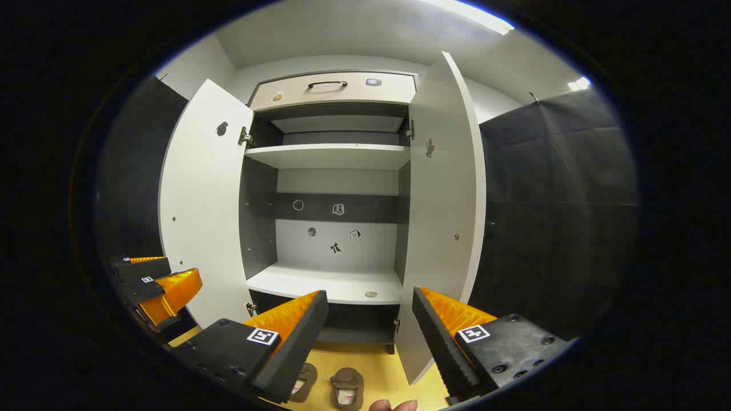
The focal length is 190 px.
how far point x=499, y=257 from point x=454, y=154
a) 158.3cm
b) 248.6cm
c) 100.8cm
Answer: c
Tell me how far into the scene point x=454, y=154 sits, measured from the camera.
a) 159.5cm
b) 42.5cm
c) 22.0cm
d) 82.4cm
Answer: c
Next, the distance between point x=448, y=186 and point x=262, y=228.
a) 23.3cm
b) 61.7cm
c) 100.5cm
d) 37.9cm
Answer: b
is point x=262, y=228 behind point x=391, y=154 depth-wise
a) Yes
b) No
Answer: a
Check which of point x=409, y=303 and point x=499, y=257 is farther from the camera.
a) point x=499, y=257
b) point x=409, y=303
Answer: a
